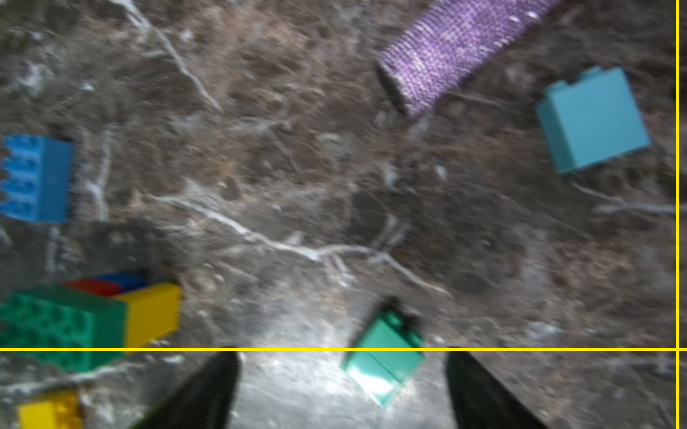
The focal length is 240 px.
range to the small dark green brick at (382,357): 5.6 inches
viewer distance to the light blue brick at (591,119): 4.8 inches
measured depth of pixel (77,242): 8.1 inches
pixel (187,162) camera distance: 7.3 inches
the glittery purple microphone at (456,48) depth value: 4.6 inches
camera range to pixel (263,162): 6.8 inches
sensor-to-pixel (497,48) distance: 4.9 inches
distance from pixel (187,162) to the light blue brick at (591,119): 9.9 inches
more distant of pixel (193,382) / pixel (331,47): pixel (331,47)
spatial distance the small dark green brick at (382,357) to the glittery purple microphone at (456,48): 6.2 inches
